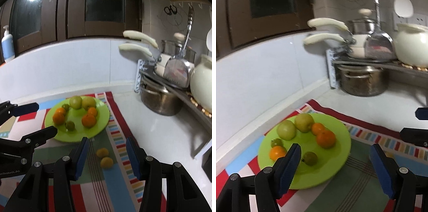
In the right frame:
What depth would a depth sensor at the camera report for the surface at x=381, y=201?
14.4 cm
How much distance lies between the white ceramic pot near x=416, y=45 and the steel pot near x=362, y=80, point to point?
20.8 cm
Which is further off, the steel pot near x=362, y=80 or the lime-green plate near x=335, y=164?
the steel pot
